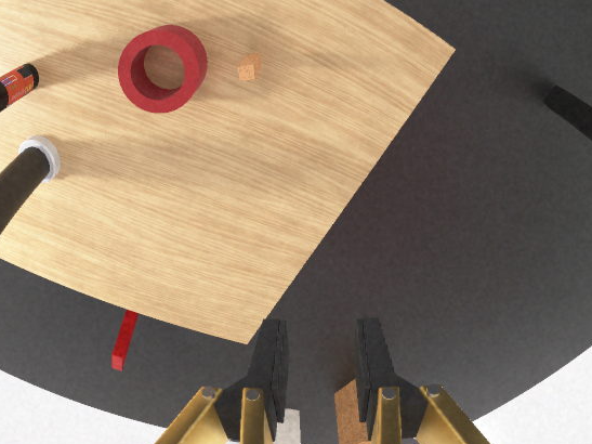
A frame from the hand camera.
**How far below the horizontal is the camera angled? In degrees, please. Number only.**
51

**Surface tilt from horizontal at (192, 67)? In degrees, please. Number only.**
1

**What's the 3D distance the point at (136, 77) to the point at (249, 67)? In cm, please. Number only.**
16.7

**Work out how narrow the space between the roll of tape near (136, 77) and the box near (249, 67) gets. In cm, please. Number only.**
5.4

